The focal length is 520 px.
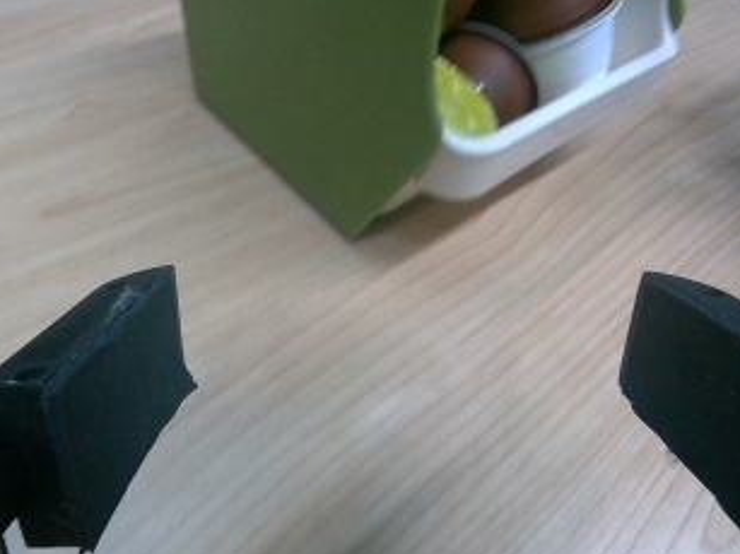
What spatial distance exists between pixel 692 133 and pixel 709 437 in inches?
10.35

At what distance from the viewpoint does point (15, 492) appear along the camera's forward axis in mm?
61

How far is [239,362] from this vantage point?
0.540 feet

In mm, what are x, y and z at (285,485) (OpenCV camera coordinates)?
(-23, 58, 143)

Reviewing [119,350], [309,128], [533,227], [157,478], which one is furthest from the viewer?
[533,227]

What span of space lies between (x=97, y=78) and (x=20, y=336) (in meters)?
0.150

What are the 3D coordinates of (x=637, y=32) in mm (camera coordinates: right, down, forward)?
(106, -97, 209)

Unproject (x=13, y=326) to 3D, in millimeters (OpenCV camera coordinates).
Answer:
(-114, 16, 162)

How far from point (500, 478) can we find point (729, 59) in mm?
341

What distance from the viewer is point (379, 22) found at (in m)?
0.138

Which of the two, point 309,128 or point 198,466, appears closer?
point 198,466

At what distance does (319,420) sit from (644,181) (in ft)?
0.638

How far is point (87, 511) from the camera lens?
65 millimetres

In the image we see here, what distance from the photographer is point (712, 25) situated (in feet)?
1.236

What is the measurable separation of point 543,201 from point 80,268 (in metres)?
0.188

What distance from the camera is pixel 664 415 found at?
82 millimetres

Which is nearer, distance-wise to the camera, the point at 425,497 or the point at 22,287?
the point at 425,497

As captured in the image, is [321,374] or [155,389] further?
[321,374]

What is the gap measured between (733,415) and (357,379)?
0.361 feet

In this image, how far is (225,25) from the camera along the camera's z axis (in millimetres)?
195

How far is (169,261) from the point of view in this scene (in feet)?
0.611

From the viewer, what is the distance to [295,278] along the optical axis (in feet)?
0.619

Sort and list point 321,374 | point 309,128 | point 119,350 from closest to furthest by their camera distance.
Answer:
point 119,350, point 321,374, point 309,128
